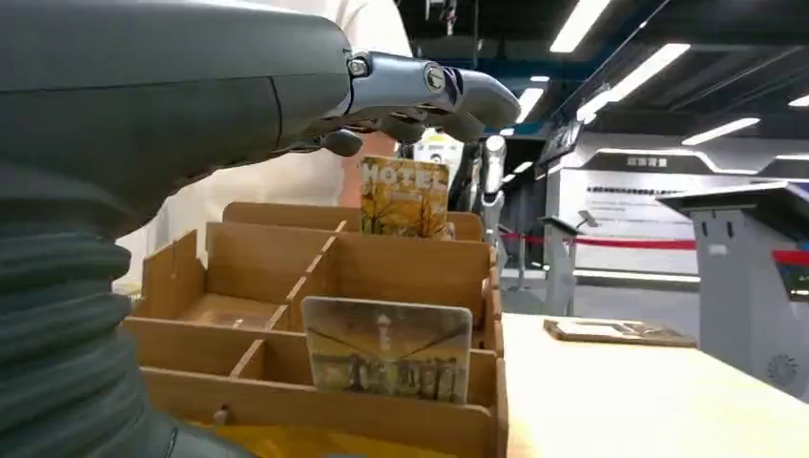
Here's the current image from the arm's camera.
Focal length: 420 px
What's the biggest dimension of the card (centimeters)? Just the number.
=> 5.4
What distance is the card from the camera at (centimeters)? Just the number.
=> 13.3
